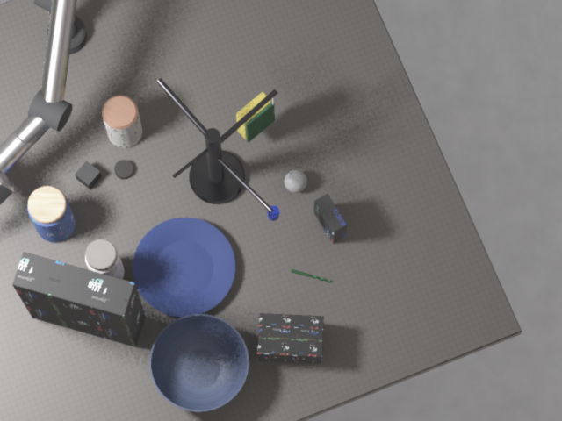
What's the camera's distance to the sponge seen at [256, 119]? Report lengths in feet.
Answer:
About 11 feet
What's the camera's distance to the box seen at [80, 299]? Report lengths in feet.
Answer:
About 10 feet
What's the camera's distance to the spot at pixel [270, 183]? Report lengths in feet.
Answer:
About 11 feet
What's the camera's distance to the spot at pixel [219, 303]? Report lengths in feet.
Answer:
About 11 feet
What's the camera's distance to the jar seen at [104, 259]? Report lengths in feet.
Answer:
About 11 feet
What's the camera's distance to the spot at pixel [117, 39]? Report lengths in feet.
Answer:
About 12 feet
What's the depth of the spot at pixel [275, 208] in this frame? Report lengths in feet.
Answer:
About 11 feet
